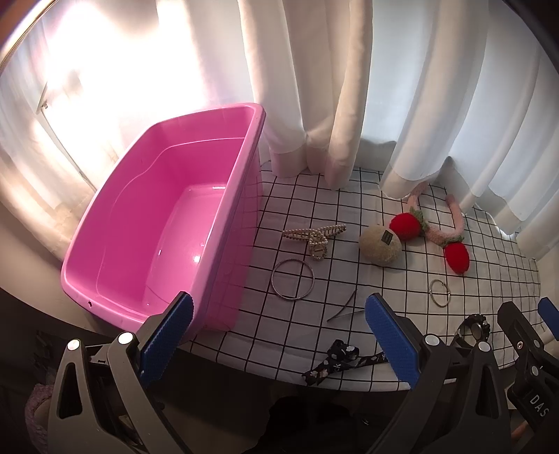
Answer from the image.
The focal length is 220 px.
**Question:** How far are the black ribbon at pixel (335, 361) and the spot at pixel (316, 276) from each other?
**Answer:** 14.2 centimetres

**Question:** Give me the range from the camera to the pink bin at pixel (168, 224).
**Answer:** 41.6 centimetres

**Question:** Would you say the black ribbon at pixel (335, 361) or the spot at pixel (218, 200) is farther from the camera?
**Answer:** the spot at pixel (218, 200)

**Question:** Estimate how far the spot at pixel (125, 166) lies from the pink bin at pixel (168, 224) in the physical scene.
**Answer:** 16.2 centimetres

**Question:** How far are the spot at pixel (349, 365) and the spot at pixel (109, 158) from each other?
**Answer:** 82.1 centimetres

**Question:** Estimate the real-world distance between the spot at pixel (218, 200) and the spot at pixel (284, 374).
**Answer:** 35.4 centimetres

